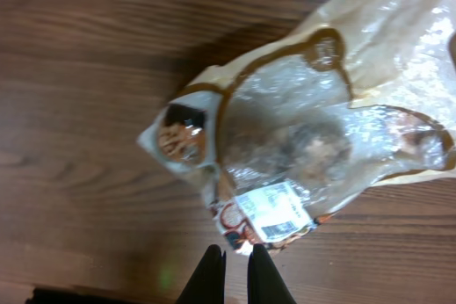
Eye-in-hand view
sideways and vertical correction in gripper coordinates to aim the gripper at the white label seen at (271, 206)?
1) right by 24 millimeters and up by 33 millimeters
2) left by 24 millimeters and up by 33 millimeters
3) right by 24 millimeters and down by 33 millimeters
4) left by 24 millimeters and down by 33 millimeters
3)

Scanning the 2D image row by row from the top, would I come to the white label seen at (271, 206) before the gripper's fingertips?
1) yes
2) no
1)

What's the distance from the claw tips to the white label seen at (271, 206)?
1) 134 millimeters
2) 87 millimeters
2)

